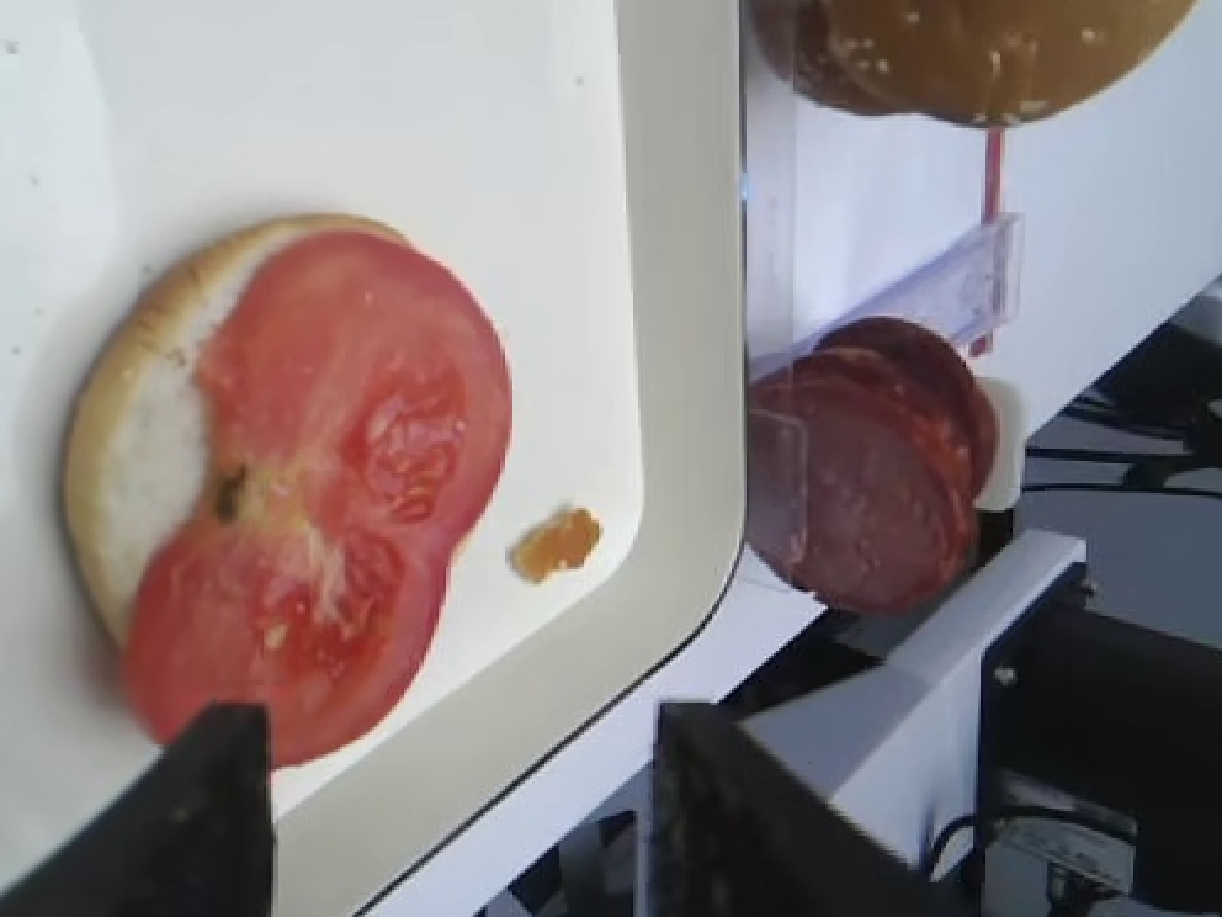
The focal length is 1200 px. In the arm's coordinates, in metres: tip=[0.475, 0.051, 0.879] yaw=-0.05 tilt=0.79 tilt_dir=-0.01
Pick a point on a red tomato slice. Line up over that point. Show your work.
Red tomato slice: at (351, 375)
Spot straight below the gripper: (3, 541)
Error right in the image ≈ 0.049 m
Error up in the image ≈ 0.021 m
Image right, in the arm's axes = (cos(yaw), sin(yaw)) = (cos(-0.05), sin(-0.05)) = (0.999, -0.050)
Image up, in the arm's axes = (-sin(yaw), cos(yaw)) = (0.050, 0.999)
Move = error right * image right + error up * image up = 0.049 * (0.999, -0.050) + 0.021 * (0.050, 0.999) = (0.050, 0.019) m
New position = tip + move = (0.475, 0.051) + (0.050, 0.019) = (0.525, 0.070) m
Distance to move = sqrt(0.050^2 + 0.019^2) = 0.053 m
Lined up to begin with (within 0.02 m)? 0.053 >= 0.02, so no
